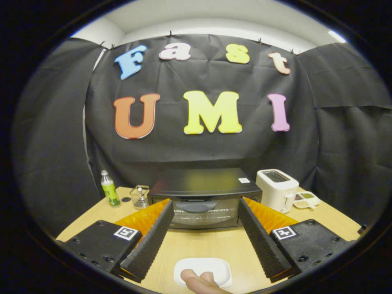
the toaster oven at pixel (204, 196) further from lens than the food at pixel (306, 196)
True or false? False
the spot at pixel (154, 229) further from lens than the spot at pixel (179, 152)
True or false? False
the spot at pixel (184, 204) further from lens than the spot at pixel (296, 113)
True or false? False
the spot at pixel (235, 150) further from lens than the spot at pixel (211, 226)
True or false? True
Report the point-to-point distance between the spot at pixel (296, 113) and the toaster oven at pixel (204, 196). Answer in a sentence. The segment joining the spot at pixel (296, 113) and the toaster oven at pixel (204, 196) has a length of 96.9cm.
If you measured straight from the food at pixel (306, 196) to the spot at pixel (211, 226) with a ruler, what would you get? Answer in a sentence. distance from the food at pixel (306, 196) to the spot at pixel (211, 226) is roughly 50.5cm
